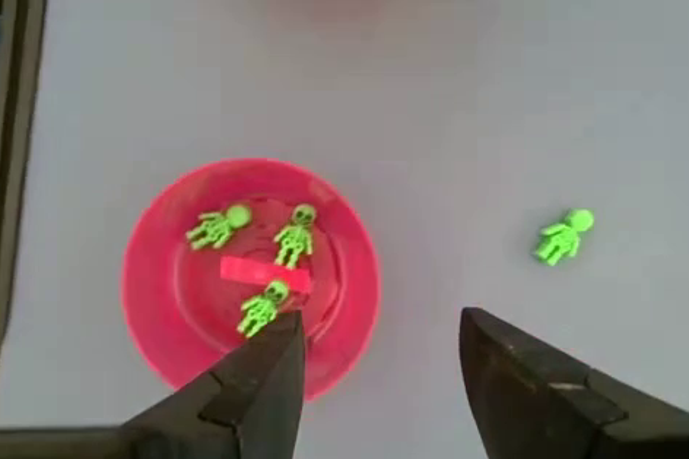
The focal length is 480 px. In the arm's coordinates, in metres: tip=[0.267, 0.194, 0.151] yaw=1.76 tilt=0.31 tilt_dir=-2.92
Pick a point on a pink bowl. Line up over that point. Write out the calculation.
Pink bowl: pixel (186, 287)
Going straight down, the gripper lands at: (358, 281)
Error right in the image ≈ -0.092 m
Error up in the image ≈ -0.005 m
Image right, in the arm's axes = (cos(yaw), sin(yaw)) = (cos(1.76), sin(1.76)) = (-0.188, 0.982)
Image up, in the arm's axes = (-sin(yaw), cos(yaw)) = (-0.982, -0.188)
Move = error right × image right + error up × image up = -0.092 × (-0.188, 0.982) + (-0.005) × (-0.982, -0.188) = (0.022, -0.089) m
Target = tip + move = (0.267, 0.194) + (0.022, -0.089) = (0.289, 0.105) m
Distance to move = √(0.022² + (-0.089)²) = 0.092 m
Lined up to begin with (within 0.02 m)? 0.092 ≥ 0.02, so no
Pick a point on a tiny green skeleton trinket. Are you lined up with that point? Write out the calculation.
Tiny green skeleton trinket: pixel (260, 306)
Going straight down, the gripper lands at: (358, 281)
Error right in the image ≈ -0.050 m
Error up in the image ≈ -0.014 m
Image right, in the arm's axes = (cos(yaw), sin(yaw)) = (cos(1.76), sin(1.76)) = (-0.188, 0.982)
Image up, in the arm's axes = (-sin(yaw), cos(yaw)) = (-0.982, -0.188)
Move = error right × image right + error up × image up = -0.050 × (-0.188, 0.982) + (-0.014) × (-0.982, -0.188) = (0.023, -0.046) m
Target = tip + move = (0.267, 0.194) + (0.023, -0.046) = (0.290, 0.148) m
Distance to move = √(0.023² + (-0.046)²) = 0.051 m
Lined up (within 0.02 m)? 0.051 ≥ 0.02, so no
